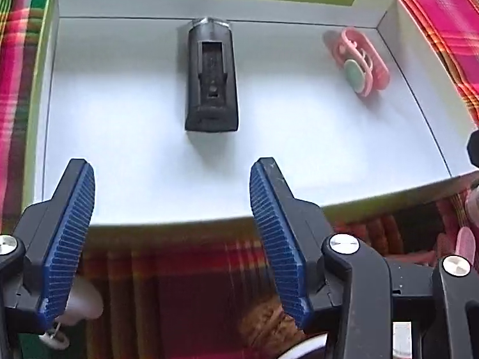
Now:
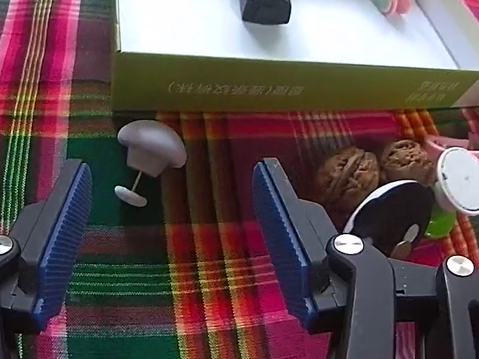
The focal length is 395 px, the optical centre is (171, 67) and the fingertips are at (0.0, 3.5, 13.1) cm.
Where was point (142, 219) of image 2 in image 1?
[67, 356]
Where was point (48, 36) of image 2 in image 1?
out of view
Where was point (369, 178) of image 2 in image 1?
[294, 331]
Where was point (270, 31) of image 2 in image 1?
[217, 140]
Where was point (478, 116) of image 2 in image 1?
[454, 208]
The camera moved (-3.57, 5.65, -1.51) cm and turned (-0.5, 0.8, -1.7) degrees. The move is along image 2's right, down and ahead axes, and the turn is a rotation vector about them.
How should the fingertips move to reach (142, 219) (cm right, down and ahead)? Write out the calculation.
In image 1: (67, 356)
Lens distortion: too large to triangulate
Depth ≈ 13.8 cm
Right of the camera ≈ -1.1 cm
Down from the camera ≈ 5.6 cm
From the fingertips = (right, down, depth) − fingertips = (-1.1, 5.6, 13.8) − (0.0, 3.5, 13.1) = (-1.1, 2.1, 0.7) cm
If I closed now, would that point be between the fingertips? no
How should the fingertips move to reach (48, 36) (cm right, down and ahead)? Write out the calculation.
In image 1: out of view, so can't triangulate
Depth ≈ 18.7 cm
Right of the camera ≈ -6.0 cm
Down from the camera ≈ -1.5 cm
From the fingertips = (right, down, depth) − fingertips = (-6.0, -1.5, 18.7) − (0.0, 3.5, 13.1) = (-6.0, -5.0, 5.6) cm
If I closed now, would that point be between the fingertips? no
